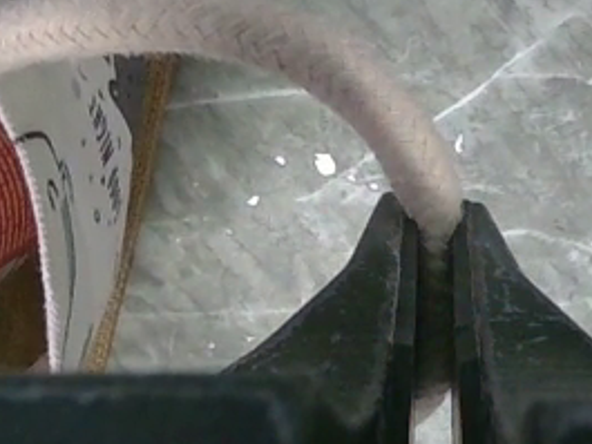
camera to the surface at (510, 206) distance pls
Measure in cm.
29.4 cm

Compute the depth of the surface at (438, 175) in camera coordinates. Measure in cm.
12.2 cm

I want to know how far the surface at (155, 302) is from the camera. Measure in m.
0.335 m

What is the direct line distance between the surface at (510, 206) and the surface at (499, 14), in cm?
6.6 cm

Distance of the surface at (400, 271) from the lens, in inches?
4.3 in

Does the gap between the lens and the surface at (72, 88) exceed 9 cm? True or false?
true

